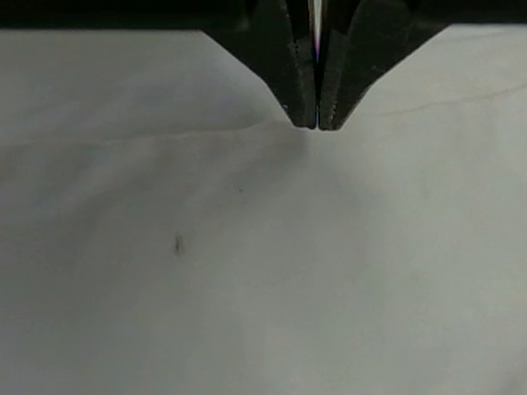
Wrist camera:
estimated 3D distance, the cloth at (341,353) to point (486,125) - 11.1 centimeters
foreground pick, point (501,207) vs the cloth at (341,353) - The cloth at (341,353)
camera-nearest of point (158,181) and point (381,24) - Point (381,24)
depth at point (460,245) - 16.6 centimeters
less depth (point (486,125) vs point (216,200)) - Point (216,200)
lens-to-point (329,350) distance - 13.6 centimeters
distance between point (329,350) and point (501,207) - 8.2 centimeters
